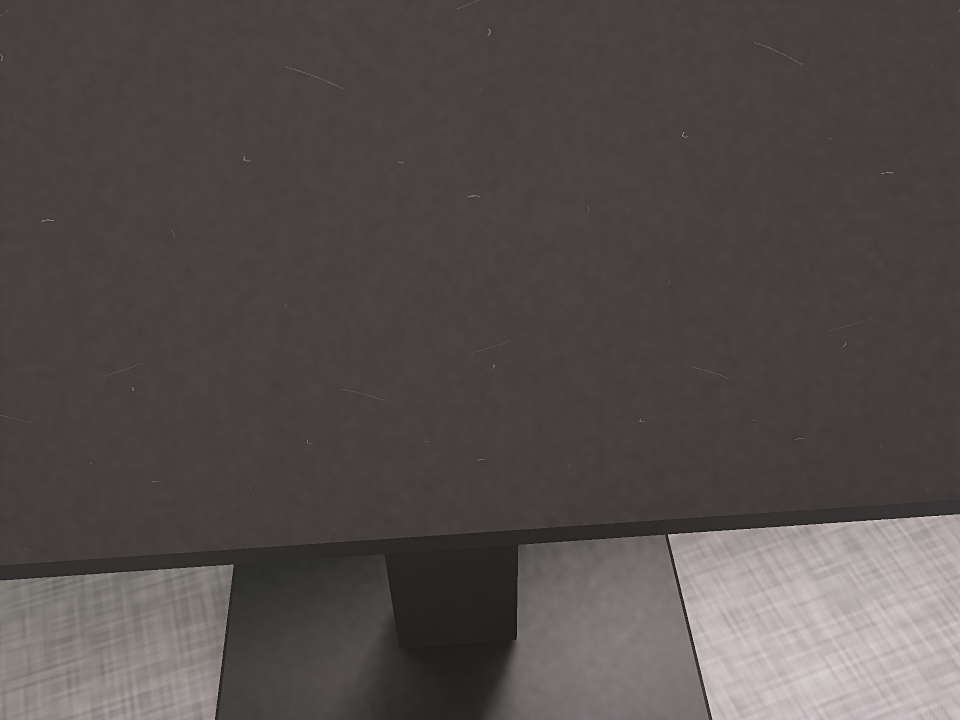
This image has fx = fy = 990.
Prompt: the depth at the point at (415,282)?
Response: approx. 11.4 inches

Prompt: How far back from the lens is the point at (565,543)?
Response: approx. 19.7 inches

Prompt: Judging by depth only, is the point at (596,522) nearer to the viewer than the point at (618,549)? Write 1 for yes and 0 for no.
Response: 1

Prompt: How far does the camera sit from the point at (806,210)?
Response: approx. 11.0 inches

Prompt: What's the z-distance of the point at (741,312) from the camera?
Response: approx. 12.1 inches

Prompt: From where this photo was taken, how far away is the point at (939,474)?
Response: approx. 14.8 inches

Prompt: Give an estimate of the distance between the point at (806,210) and the point at (596,522).
Response: approx. 6.1 inches

Prompt: Please estimate how far the point at (939,474) lies from the point at (741,312).
Response: approx. 5.1 inches

